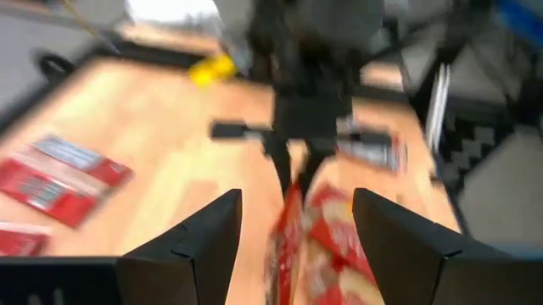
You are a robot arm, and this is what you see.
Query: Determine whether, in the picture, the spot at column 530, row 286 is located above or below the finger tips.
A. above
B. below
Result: B
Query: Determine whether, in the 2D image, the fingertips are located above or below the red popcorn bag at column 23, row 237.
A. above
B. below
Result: A
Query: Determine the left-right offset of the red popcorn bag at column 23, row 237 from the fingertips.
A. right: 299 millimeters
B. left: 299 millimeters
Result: B
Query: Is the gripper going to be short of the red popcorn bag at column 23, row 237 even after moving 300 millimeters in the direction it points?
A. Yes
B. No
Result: B
